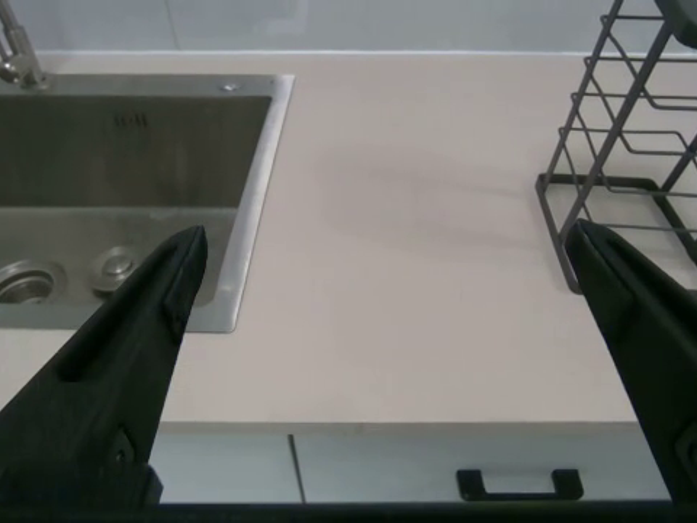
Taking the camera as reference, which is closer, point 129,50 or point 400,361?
point 400,361

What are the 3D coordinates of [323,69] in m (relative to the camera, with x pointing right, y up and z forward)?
(-0.035, 0.267, 0.666)

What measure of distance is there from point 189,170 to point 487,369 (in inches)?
19.57

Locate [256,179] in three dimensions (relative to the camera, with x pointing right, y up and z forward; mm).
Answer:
(-91, 81, 475)

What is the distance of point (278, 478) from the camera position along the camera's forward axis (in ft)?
1.269

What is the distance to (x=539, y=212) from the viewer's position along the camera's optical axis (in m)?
0.445

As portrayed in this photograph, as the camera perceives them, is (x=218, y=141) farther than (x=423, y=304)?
Yes

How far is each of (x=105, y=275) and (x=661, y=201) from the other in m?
0.619

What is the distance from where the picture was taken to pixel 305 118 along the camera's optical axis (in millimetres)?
568

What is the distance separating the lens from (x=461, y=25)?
69.9 centimetres

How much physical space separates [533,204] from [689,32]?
0.211 metres

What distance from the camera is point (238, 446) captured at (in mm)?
341

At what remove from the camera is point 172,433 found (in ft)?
1.016

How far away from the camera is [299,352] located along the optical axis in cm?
33.6

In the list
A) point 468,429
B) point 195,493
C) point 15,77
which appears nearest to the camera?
point 468,429

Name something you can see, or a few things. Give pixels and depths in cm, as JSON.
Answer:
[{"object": "sink", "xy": [262, 173], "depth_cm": 48.3}, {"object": "drawer handle", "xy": [567, 484], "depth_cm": 39.6}]

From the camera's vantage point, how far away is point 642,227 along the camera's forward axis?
417 millimetres

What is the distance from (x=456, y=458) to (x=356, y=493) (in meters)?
0.110
